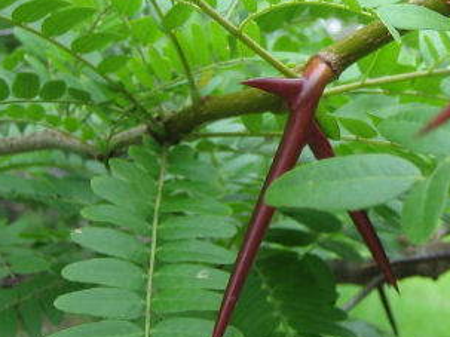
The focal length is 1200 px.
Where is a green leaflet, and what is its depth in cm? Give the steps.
Pixel: (343, 183)
Endpoints: (266, 193), (418, 172)
Size in pixels = sqrt((418 - 266)**2 + (193 - 172)**2) = 153 px
Physical size ~ 3.0 cm
Depth = focal length * physical size / size in pixels = 1200 * 3.0 / 153 = 23.5 cm
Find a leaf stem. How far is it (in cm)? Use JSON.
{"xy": [149, 297], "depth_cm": 29.5}
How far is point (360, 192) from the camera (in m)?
0.231
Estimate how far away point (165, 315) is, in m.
0.300
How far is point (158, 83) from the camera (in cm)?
36.9
